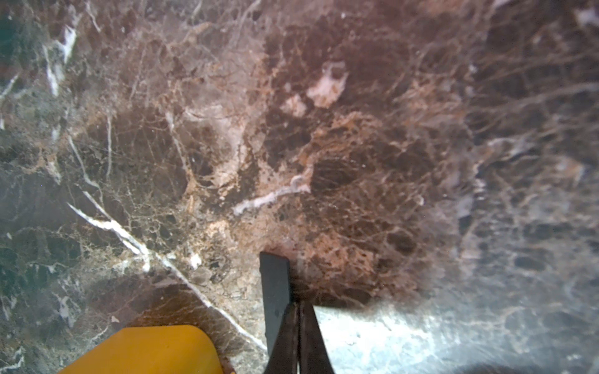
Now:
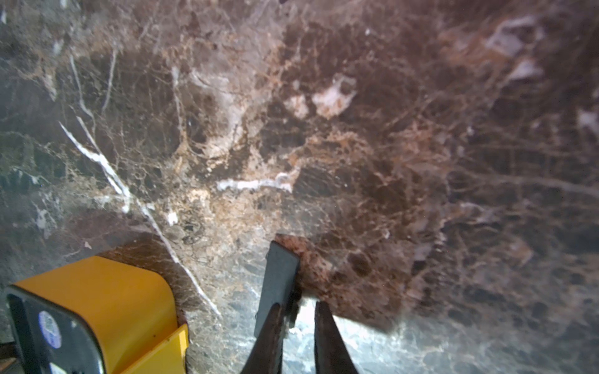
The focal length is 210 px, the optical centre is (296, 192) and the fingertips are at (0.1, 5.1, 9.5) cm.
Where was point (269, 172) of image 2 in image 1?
[283, 179]
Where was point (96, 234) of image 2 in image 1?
[122, 305]
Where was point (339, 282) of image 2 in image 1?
[386, 269]
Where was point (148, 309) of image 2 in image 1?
[191, 367]
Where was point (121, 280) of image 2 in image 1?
[153, 345]
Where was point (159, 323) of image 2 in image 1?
out of view
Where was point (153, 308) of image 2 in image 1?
[193, 366]
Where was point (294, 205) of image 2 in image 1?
[316, 204]
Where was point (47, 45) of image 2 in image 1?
[45, 135]
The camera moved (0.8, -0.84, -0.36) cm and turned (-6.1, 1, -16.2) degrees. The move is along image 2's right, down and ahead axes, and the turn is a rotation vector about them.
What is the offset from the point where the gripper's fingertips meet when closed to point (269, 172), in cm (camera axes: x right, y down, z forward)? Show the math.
In image 1: (283, 179)
Lens distortion: small
With the camera's turn undone = (283, 179) rotated by (6.1, -1, 16.2) degrees = (287, 153)
Shift in y = 153 − 172 = -19 px
Pixels from centre = 153 − 192 = -39 px
Depth = (focal length × move down − pixels from centre × move ahead) ÷ shift = (210 × (-0.84) − (-39) × (-0.36)) ÷ (-19) = (-176.4 − 14.04) ÷ (-19) = -190.44 ÷ (-19) = 10.0 cm
Right of the camera = (x − centre x) × depth ÷ focal length = (269 − 296) × 10.0 ÷ 210 = -1.3 cm
Down from the camera = (y − centre y) × depth ÷ focal length = (172 − 192) × 10.0 ÷ 210 = -1.0 cm
Offset = (right, down, depth) − fingertips = (-1.3, -1.0, 10.0) − (0.1, 5.1, 9.5) = (-1.4, -6.1, 0.5) cm
Would closing now pinch that exact spot? no
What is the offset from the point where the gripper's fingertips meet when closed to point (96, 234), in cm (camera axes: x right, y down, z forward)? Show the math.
In image 1: (122, 305)
Lens distortion: small
With the camera's turn undone = (122, 305) rotated by (6.1, -1, 16.2) degrees = (101, 228)
Shift in y = 228 − 234 = -6 px, too small to triangulate
Estimated depth ≈ 15.8 cm
Right of the camera ≈ -15.1 cm
Down from the camera ≈ 3.0 cm
Offset = (right, down, depth) − fingertips = (-15.1, 3.0, 15.8) − (0.1, 5.1, 9.5) = (-15.2, -2.1, 6.3) cm
Would closing now pinch that exact spot? no
